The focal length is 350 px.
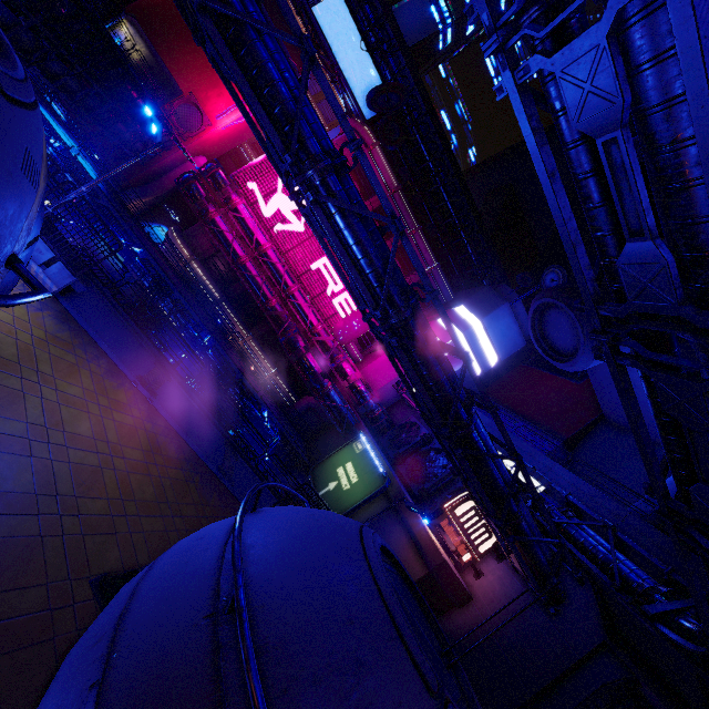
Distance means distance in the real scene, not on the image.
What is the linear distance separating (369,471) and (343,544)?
20556mm

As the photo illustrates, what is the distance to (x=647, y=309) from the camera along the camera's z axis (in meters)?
5.37

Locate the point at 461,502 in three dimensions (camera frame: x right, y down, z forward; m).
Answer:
(5.35, 7.40, 17.73)

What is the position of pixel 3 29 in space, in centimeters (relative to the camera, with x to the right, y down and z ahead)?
(-1870, -1734, 1891)

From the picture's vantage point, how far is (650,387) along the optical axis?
6762 millimetres

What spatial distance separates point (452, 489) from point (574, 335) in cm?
1297

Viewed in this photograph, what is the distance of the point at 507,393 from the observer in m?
40.7

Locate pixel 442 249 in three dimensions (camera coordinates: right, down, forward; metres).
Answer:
(12.48, -14.83, 50.22)

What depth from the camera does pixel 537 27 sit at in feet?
14.7

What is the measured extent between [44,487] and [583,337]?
25018 millimetres

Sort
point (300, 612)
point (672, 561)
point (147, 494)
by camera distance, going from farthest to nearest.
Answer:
point (672, 561)
point (147, 494)
point (300, 612)

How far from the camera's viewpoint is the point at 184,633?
15.3 feet

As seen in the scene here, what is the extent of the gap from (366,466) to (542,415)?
1971 centimetres

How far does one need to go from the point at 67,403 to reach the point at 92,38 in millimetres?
26721

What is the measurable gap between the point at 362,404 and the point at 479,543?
16.9 meters

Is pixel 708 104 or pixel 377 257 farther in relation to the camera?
pixel 377 257

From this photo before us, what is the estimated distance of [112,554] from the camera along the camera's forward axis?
7.86 meters

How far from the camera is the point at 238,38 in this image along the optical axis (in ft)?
29.3

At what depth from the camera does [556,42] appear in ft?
15.6

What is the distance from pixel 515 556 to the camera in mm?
16469

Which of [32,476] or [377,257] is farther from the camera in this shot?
[377,257]

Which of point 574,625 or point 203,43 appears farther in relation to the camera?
point 574,625

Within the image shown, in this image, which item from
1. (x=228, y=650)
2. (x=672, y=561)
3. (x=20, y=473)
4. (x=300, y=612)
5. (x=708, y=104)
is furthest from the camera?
(x=672, y=561)
